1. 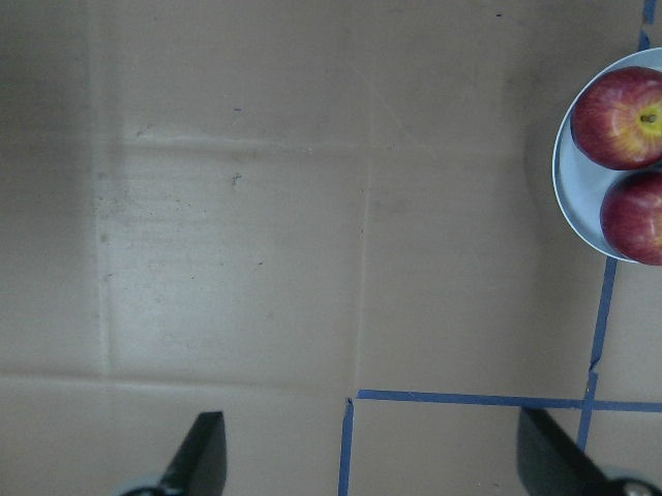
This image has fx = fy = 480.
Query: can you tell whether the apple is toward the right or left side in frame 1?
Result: right
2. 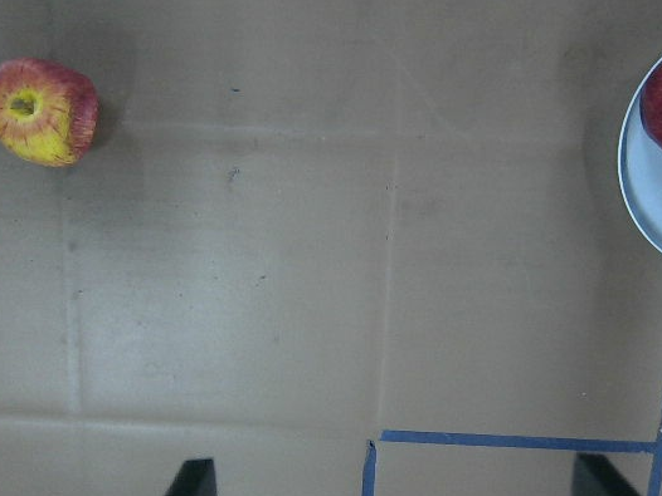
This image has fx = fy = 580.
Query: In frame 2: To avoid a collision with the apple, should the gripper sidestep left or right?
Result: right
